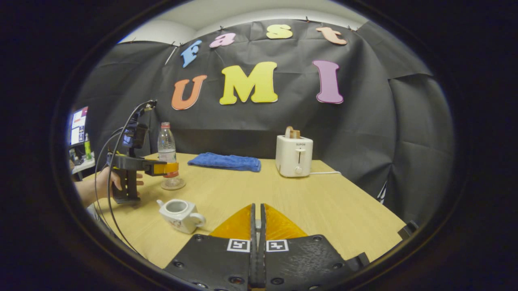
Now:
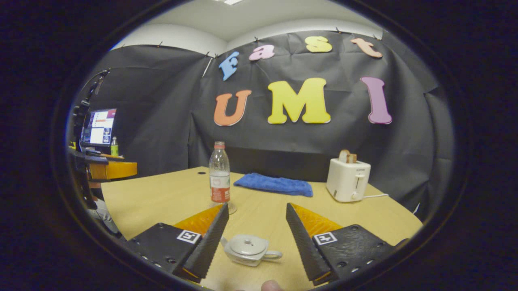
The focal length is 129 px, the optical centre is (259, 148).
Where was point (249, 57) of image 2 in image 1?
[210, 45]
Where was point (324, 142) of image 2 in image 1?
[272, 119]
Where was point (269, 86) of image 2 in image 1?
[223, 70]
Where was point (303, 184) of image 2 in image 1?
[252, 160]
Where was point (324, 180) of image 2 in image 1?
[274, 157]
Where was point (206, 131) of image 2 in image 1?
[164, 116]
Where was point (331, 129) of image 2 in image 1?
[279, 107]
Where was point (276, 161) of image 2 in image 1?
[226, 141]
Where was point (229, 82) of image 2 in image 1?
[188, 69]
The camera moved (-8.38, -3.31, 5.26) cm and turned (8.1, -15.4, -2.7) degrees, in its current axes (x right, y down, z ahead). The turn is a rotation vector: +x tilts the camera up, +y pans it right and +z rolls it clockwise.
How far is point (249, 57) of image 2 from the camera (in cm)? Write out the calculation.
Same point in image 1: (210, 45)
Lens distortion: too large to triangulate
Depth ≈ 85.2 cm
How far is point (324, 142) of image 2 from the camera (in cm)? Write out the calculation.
Same point in image 1: (272, 119)
Lens distortion: too large to triangulate
Depth ≈ 60.2 cm
